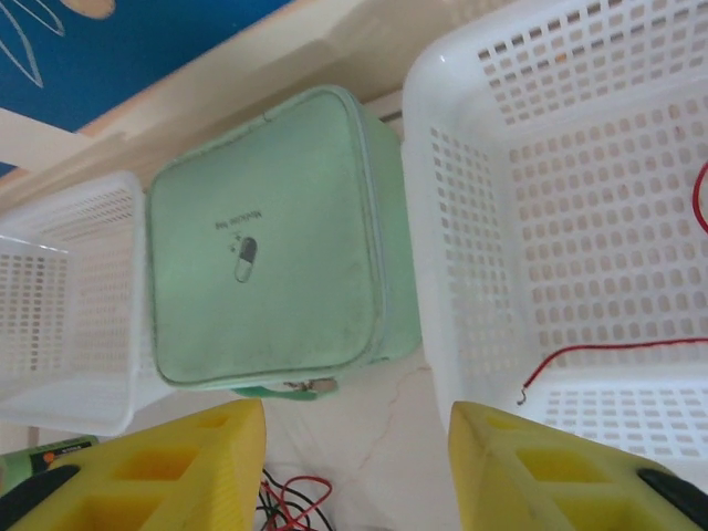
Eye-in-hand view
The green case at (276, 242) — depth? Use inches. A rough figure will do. 14
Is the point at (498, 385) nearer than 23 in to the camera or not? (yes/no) Yes
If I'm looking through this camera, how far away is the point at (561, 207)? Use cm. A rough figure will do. 32
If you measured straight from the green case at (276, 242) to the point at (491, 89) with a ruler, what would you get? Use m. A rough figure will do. 0.20
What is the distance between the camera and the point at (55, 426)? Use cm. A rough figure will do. 46
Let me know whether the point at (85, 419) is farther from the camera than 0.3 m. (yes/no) Yes
